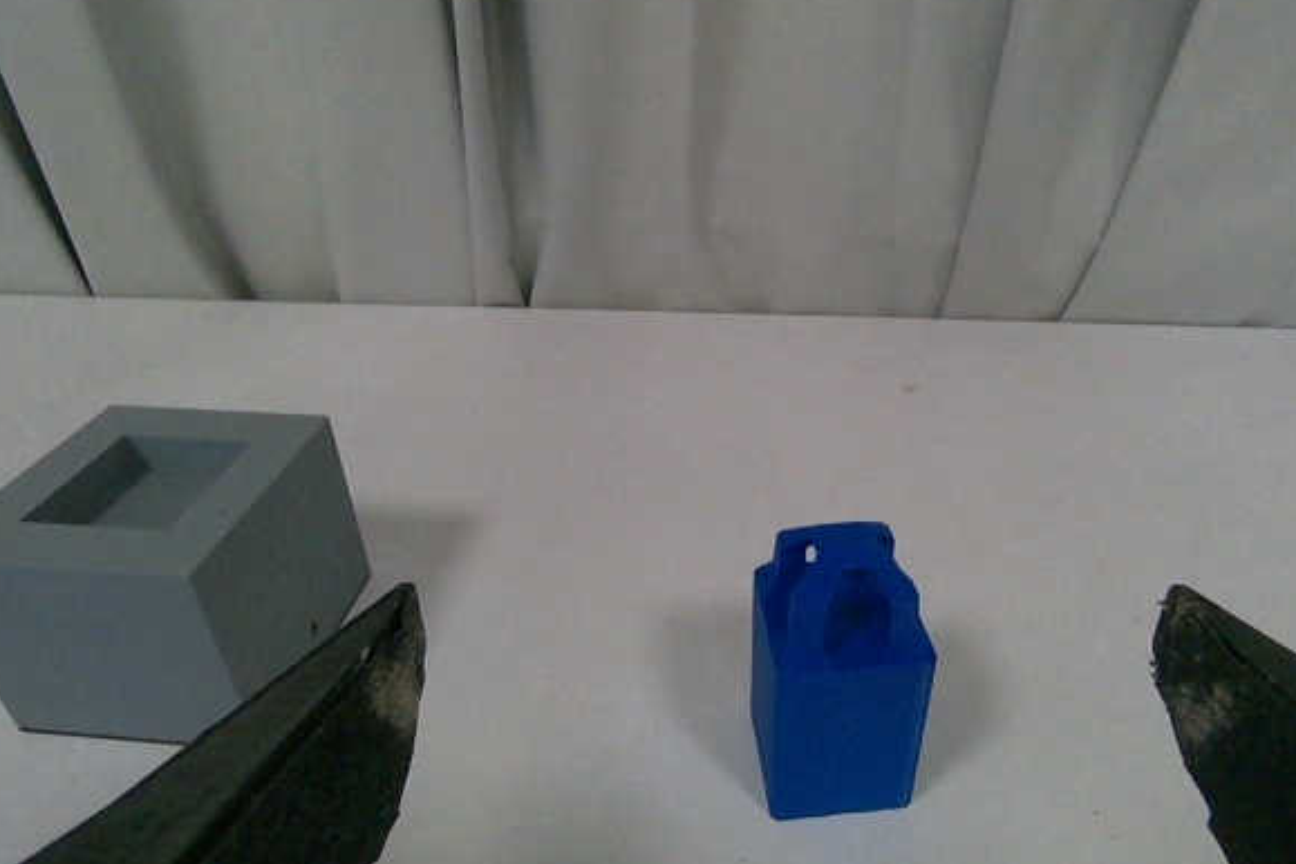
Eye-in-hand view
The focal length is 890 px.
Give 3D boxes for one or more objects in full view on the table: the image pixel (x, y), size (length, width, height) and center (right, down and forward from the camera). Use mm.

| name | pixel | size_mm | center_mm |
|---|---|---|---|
| blue plastic block | [844, 663] | [48, 36, 91] | [56, 74, 269] |

